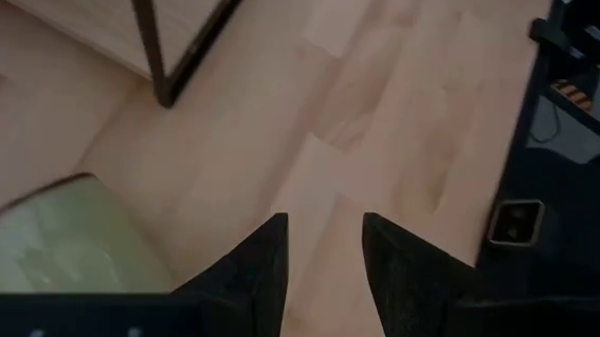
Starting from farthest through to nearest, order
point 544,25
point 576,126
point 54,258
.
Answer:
1. point 576,126
2. point 544,25
3. point 54,258

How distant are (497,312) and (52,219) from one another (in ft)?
0.58

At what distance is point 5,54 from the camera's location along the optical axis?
0.24 m

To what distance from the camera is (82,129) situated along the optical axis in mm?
247

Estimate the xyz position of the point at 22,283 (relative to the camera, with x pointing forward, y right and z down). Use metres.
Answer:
(0.147, -0.121, 0.050)

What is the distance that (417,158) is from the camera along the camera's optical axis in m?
0.32

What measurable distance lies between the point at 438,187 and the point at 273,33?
20.9 cm

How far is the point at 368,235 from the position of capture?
9.9cm

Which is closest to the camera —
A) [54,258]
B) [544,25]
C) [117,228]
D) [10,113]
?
[54,258]

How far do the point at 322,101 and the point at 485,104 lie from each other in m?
0.18

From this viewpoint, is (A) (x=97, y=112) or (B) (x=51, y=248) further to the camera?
(A) (x=97, y=112)

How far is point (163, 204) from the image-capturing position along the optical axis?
0.831 feet

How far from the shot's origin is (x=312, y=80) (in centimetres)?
30.8

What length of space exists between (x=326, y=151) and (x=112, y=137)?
0.17m

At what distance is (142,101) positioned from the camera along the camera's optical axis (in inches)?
10.33

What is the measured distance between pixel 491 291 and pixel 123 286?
6.26 inches

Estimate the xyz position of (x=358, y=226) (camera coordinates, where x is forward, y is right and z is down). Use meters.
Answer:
(0.295, 0.050, 0.050)

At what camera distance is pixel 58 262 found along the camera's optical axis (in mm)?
152

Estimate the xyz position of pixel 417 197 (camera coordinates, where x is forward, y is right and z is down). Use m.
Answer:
(0.317, 0.109, 0.026)

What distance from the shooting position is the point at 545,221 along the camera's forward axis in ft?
0.94

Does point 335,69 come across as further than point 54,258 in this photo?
Yes

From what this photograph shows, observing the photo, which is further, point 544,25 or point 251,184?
point 544,25

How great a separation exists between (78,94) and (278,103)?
15.1 centimetres
